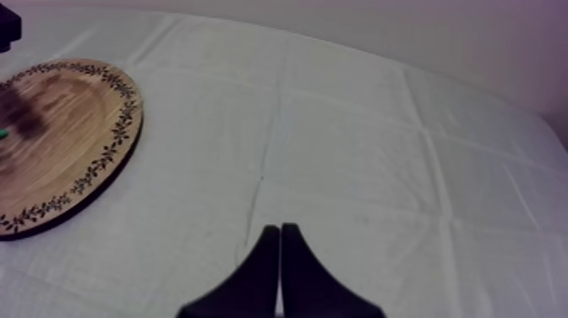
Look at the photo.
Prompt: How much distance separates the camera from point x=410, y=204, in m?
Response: Depth: 0.367 m.

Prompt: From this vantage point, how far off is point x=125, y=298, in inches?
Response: 8.8 in or so.

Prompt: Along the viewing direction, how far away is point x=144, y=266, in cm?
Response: 24.6 cm or so.

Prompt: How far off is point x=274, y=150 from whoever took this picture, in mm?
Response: The camera is 376 mm from point x=274, y=150.

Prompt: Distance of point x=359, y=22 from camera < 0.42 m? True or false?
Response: false

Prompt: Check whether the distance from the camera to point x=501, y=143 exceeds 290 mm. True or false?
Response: true

